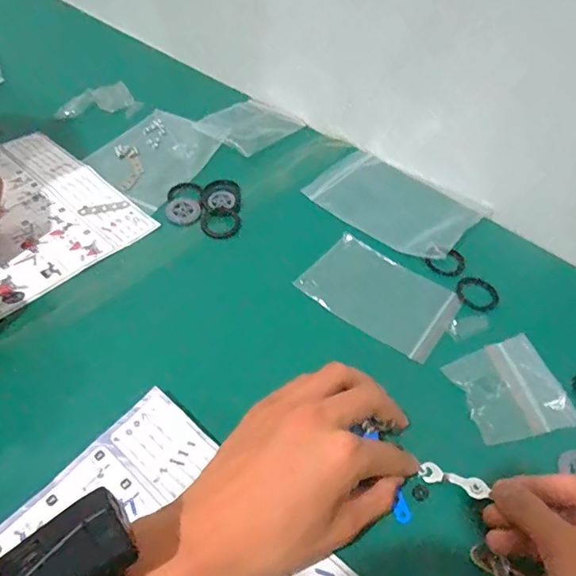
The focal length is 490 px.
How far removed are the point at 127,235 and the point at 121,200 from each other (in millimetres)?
49

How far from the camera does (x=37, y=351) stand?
393mm

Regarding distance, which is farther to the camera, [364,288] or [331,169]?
[331,169]

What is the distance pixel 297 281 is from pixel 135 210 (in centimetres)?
18.9

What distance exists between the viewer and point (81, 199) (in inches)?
19.74

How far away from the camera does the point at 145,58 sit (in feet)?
2.548

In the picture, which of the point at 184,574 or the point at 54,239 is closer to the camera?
the point at 184,574

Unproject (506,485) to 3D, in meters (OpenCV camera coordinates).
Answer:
(0.139, 0.125, 0.312)

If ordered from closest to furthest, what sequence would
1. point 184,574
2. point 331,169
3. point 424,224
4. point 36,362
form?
point 184,574 → point 36,362 → point 424,224 → point 331,169

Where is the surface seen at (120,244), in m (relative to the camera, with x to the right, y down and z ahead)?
(-0.159, -0.041, 0.466)

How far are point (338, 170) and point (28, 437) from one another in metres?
0.394

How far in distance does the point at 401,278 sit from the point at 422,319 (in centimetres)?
5.1

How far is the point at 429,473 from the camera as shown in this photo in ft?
1.105

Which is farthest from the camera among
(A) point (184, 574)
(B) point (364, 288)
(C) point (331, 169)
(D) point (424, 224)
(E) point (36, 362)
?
(C) point (331, 169)

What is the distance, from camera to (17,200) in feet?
1.602

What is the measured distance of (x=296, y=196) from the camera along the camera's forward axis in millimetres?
517

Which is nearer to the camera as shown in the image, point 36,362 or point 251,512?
point 251,512

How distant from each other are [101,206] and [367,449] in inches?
14.42

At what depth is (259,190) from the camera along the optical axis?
522 mm

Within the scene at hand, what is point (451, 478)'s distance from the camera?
33.2 cm

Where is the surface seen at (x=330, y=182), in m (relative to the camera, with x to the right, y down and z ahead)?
(0.046, -0.114, 0.535)

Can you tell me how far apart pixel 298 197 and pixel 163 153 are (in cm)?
17.5

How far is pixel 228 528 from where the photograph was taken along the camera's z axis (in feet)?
0.831
